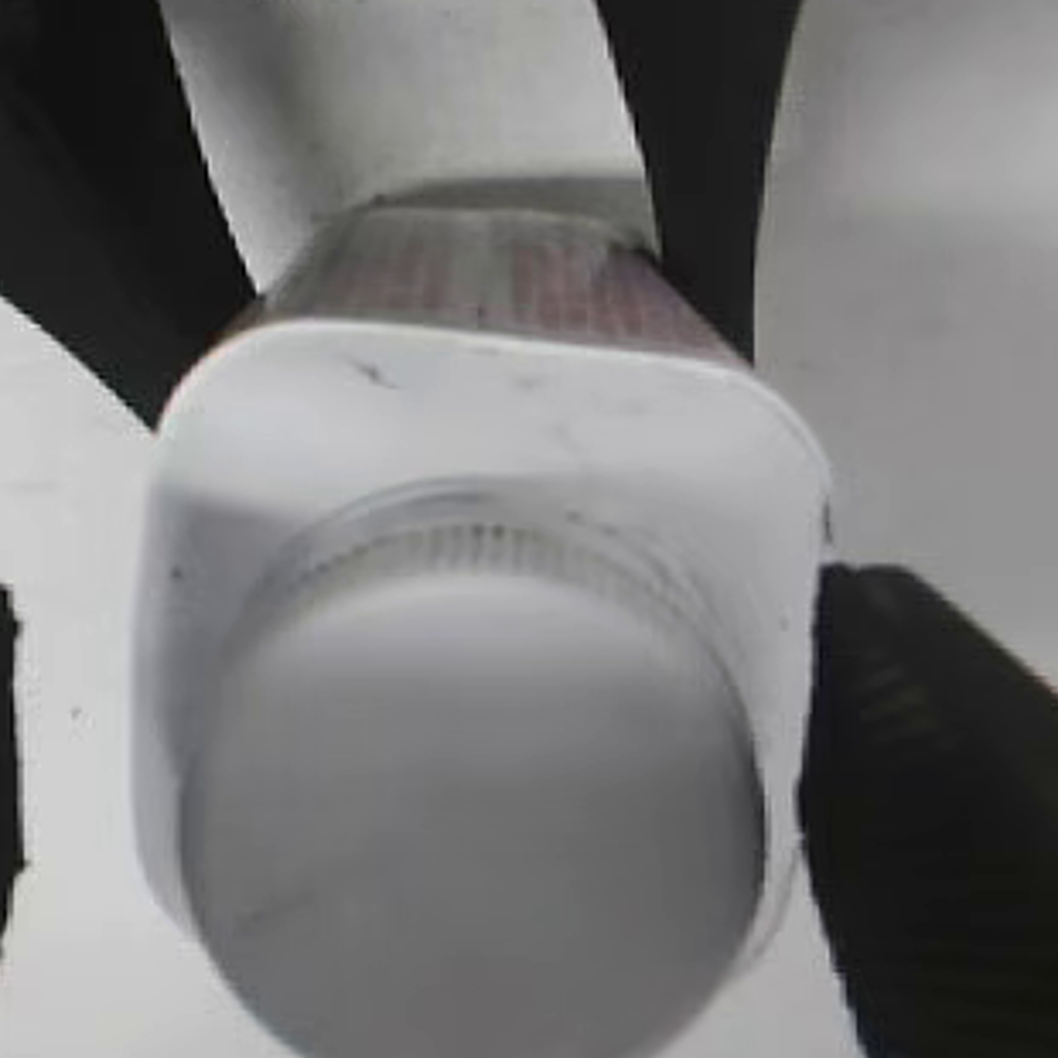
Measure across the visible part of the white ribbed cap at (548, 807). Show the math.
Physical size ≈ 3.9 cm
Edge pixels: (182, 807), (762, 807)
Size in pixels = 762 - 182 = 580 px
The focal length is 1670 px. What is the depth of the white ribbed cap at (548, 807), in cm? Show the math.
Distance from the camera = focal length · physical size / size in pixels = 1670 · 3.9 / 580 = 11.2 cm
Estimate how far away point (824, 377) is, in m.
0.23
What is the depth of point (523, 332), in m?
0.14
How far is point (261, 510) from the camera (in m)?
0.13
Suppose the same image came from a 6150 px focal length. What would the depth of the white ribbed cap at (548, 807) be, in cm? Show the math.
Distance from the camera = focal length · physical size / size in pixels = 6150 · 3.9 / 580 = 41.4 cm
